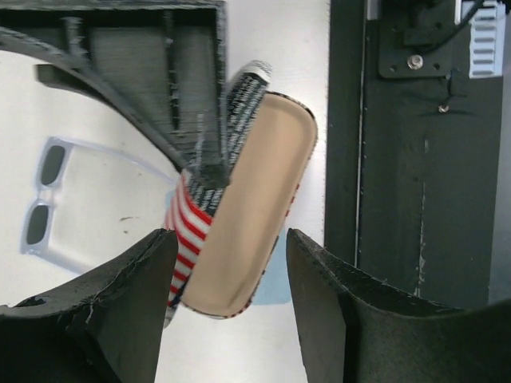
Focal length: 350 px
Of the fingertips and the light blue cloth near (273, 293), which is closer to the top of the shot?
The fingertips

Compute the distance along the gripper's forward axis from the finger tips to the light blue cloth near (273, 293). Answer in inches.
Roughly 3.5 inches

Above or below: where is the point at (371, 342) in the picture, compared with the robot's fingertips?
Below

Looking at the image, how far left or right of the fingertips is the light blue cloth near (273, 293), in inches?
Right: 1.7 inches

